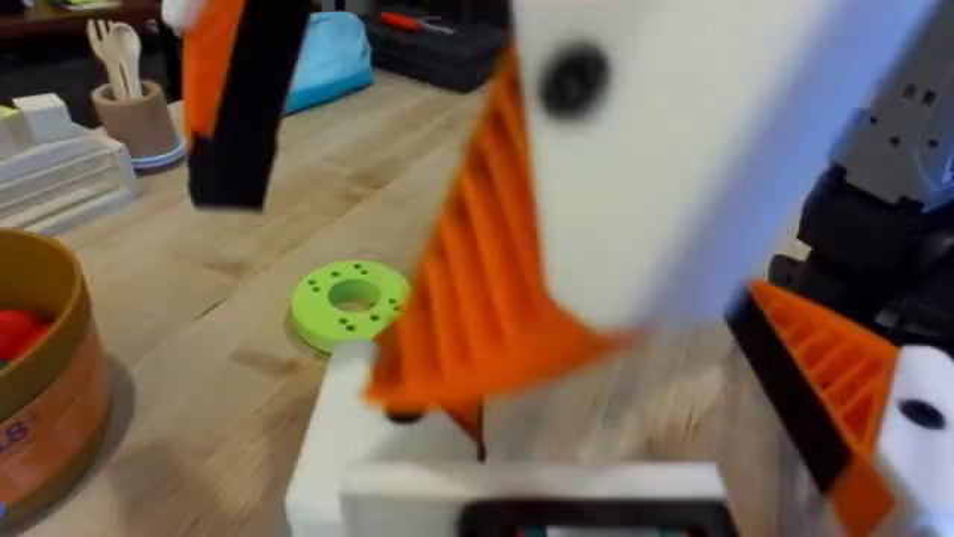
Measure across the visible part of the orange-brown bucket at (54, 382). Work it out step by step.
Real size ≈ 12.9 cm
Edge pixels: (55, 242), (55, 500)
Size in the image = 500 − 242 = 258 px
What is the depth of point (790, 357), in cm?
18.6
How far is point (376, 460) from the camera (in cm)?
10.8
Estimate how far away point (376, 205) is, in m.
0.534
